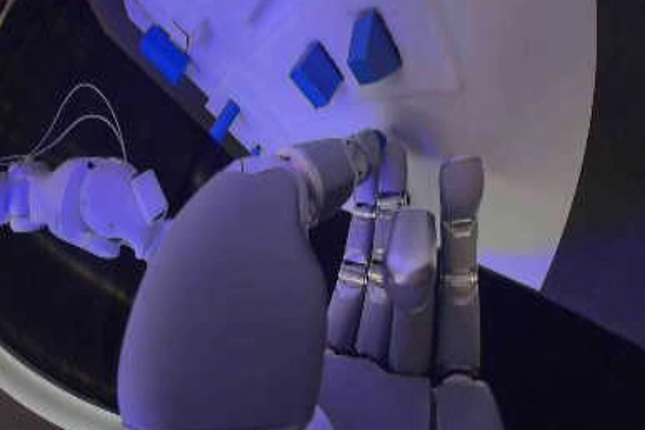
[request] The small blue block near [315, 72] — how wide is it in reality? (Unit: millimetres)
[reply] 20 mm
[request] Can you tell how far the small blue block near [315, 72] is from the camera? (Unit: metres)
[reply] 0.096 m
